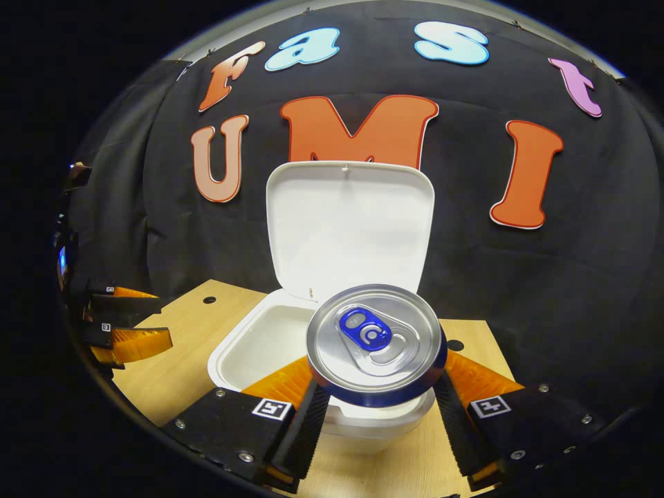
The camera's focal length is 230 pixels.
The spot at pixel (281,240) is at a depth of 27.6 centimetres.
The real-world distance between the spot at pixel (281,240) and the spot at pixel (360,236) is approximately 10.3 centimetres.
A straight line from the spot at pixel (362,311) to the spot at pixel (312,306) would be 19.3 centimetres long.
